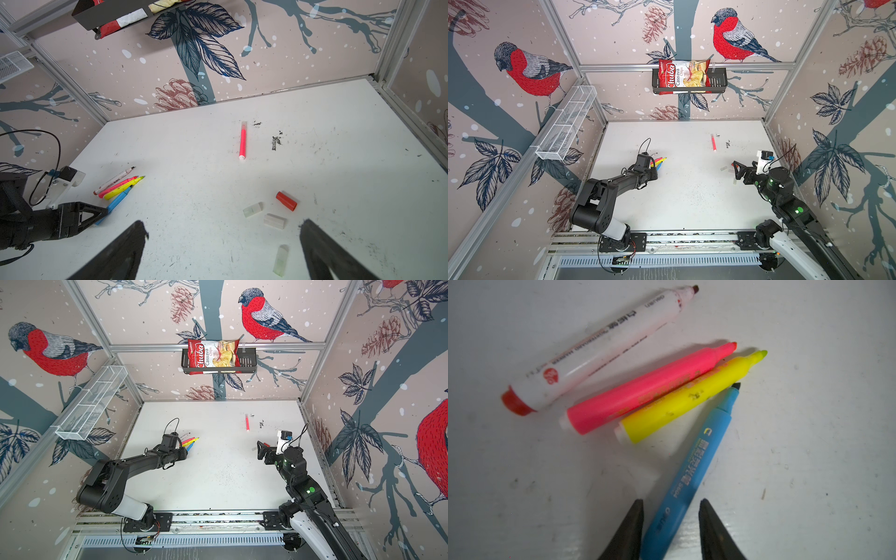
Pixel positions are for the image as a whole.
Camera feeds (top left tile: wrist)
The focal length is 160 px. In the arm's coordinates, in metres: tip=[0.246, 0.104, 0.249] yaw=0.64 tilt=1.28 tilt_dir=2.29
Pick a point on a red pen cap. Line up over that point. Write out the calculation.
Red pen cap: at (286, 201)
Going straight down, the gripper lands at: (260, 279)
Gap right in the image ≈ 0.073 m
Gap up in the image ≈ 0.108 m
Image right, in the arm's axes = (cos(yaw), sin(yaw)) = (cos(0.64), sin(0.64)) = (0.802, 0.597)
Image up, in the arm's axes = (-sin(yaw), cos(yaw)) = (-0.597, 0.802)
Move = gap right × image right + gap up × image up = 0.073 × (0.802, 0.597) + 0.108 × (-0.597, 0.802) = (-0.006, 0.130) m
New position = tip + move = (0.246, 0.104) + (-0.006, 0.130) = (0.240, 0.234) m
Distance to move = √((-0.006)² + 0.130²) = 0.130 m
Lined up to begin with (within 0.02 m)? 0.130 ≥ 0.02, so no
